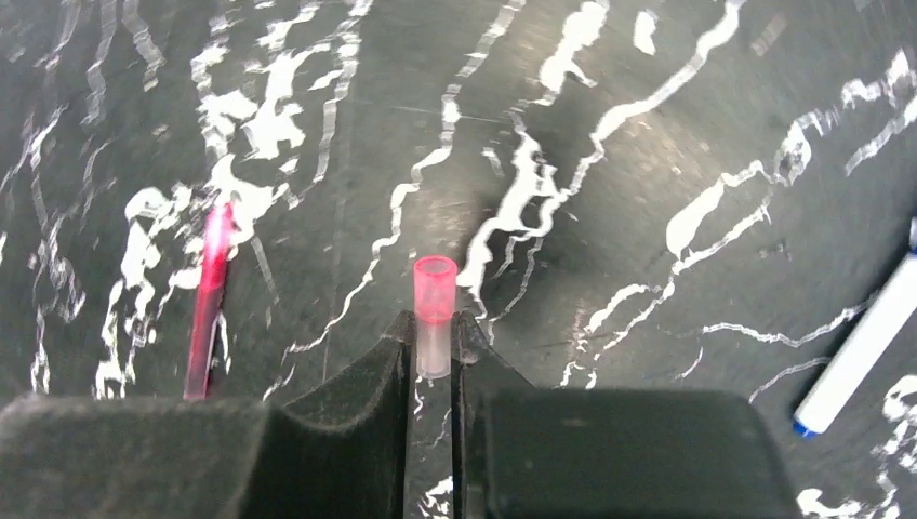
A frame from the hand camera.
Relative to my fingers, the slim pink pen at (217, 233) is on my left.
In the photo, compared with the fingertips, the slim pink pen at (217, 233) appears higher.
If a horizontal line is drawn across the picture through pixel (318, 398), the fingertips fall above it.
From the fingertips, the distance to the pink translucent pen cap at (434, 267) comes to 1.7 cm.
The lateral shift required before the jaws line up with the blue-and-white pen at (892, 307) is 15.1 cm right.
